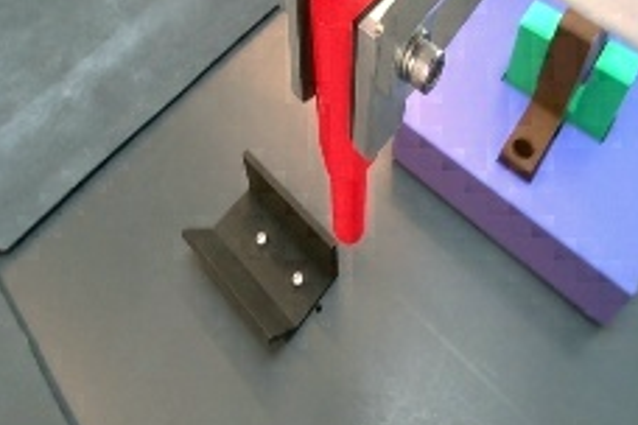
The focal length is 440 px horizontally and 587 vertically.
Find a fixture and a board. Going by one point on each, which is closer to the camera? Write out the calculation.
Fixture: at (264, 255), depth ≈ 42.6 cm
Board: at (575, 213), depth ≈ 37.3 cm
Depths: 37.3 < 42.6
Closer to the camera: board
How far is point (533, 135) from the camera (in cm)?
39.9
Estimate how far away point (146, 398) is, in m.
0.378
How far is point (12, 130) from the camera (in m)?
0.449
